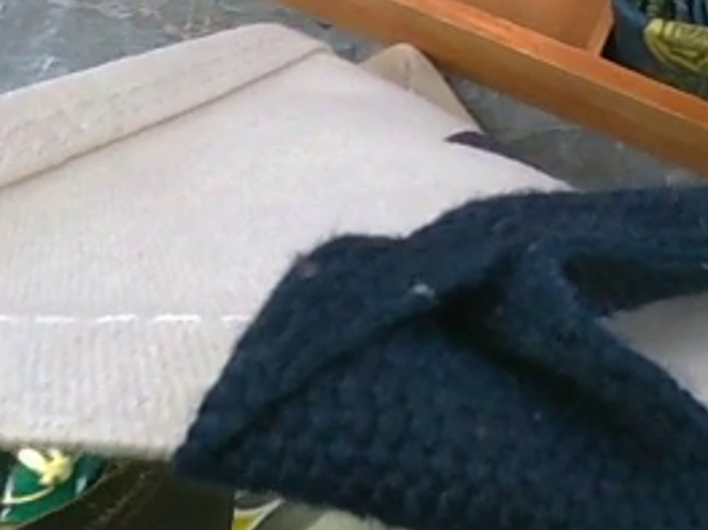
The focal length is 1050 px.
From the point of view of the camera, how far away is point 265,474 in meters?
0.075

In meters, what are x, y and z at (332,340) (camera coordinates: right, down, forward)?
(-0.001, 0.006, 0.080)

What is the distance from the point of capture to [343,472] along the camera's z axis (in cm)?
7.4

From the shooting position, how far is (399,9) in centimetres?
28.8

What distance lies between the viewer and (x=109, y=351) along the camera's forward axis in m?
0.089

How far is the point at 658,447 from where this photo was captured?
7.6 cm

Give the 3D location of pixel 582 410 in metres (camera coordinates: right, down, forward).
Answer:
(0.017, 0.011, 0.078)

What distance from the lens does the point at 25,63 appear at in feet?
1.134

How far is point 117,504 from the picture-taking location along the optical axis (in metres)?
0.110

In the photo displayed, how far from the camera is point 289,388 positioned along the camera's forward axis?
77 millimetres

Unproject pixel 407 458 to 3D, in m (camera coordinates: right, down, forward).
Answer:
(0.004, 0.014, 0.075)

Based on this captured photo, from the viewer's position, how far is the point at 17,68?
1.136 ft
